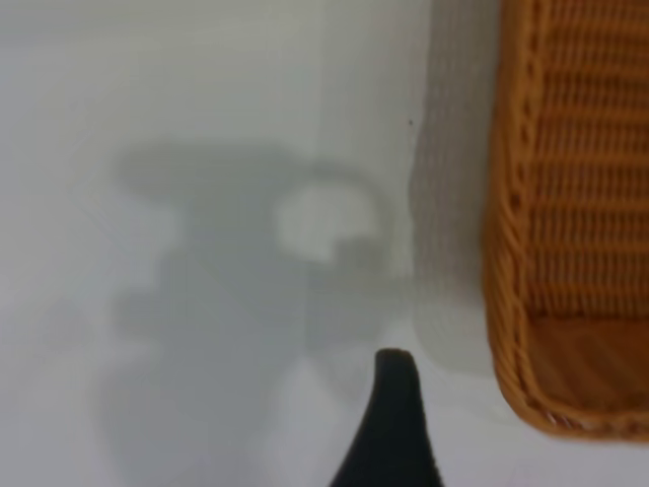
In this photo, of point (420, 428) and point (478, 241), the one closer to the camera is point (420, 428).
